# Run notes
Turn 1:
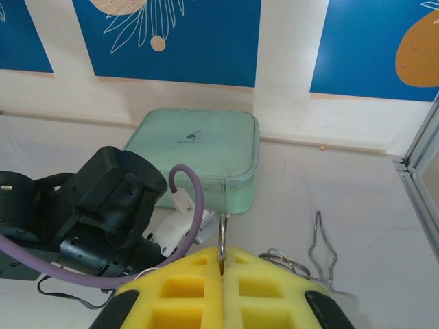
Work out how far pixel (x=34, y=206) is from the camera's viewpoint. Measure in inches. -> approx. 8.7 inches
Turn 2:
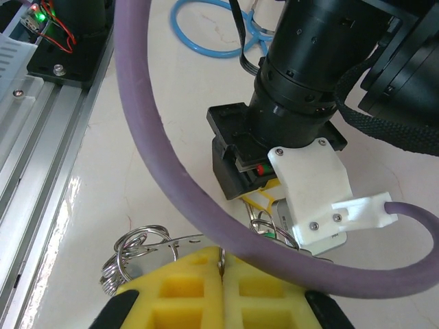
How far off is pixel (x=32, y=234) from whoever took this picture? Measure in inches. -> approx. 9.2 inches
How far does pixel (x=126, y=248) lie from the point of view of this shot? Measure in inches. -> approx. 8.6 inches
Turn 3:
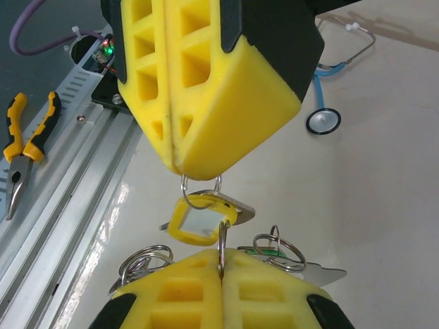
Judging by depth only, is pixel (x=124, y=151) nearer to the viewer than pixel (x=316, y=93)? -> yes
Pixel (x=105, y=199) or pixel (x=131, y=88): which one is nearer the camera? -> pixel (x=131, y=88)
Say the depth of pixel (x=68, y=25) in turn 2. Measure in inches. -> approx. 12.7 inches
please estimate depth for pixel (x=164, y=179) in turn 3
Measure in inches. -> approx. 12.5 inches
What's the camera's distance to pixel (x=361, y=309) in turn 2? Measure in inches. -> approx. 10.7 inches
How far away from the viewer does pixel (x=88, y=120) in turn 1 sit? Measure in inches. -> approx. 31.3 inches
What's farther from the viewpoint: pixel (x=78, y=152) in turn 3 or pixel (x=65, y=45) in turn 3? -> pixel (x=65, y=45) in turn 3
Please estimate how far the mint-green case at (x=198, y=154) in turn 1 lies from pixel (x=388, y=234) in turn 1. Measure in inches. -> approx. 14.2 inches
